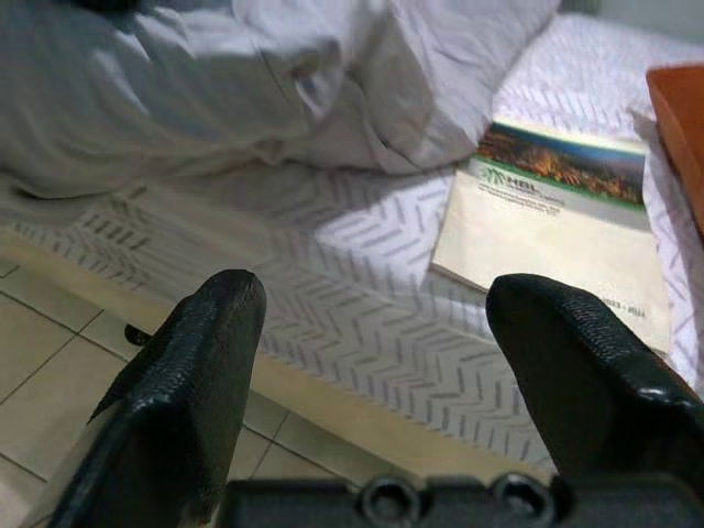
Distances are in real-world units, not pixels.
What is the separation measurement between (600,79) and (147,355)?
849 mm

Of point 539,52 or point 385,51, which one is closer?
point 385,51

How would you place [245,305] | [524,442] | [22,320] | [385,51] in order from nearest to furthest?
[245,305] < [385,51] < [524,442] < [22,320]

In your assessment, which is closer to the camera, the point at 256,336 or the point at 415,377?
the point at 256,336

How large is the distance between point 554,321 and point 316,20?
0.259 metres

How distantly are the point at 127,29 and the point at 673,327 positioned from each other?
0.452m

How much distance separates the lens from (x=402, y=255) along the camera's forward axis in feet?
1.258

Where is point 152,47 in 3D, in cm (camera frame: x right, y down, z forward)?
(-11.6, -12.3, 25.6)

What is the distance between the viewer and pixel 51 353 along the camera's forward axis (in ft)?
2.392

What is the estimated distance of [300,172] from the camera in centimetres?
42.3

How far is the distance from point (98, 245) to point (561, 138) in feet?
1.845

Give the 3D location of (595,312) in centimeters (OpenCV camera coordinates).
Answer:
(4.0, 0.9, 7.3)

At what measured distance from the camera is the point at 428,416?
0.452 m

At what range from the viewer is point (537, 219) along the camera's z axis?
428 millimetres

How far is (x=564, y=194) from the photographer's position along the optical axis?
463 mm

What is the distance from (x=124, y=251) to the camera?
495 millimetres

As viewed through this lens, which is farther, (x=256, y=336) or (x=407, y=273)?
(x=407, y=273)

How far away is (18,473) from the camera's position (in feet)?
1.983

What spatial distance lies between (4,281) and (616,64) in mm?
1171

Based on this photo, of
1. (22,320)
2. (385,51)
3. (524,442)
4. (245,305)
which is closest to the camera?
(245,305)

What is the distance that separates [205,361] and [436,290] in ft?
1.052

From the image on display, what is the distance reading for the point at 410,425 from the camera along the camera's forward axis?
47.7 centimetres

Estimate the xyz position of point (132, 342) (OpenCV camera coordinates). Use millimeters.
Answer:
(-377, 142, 756)
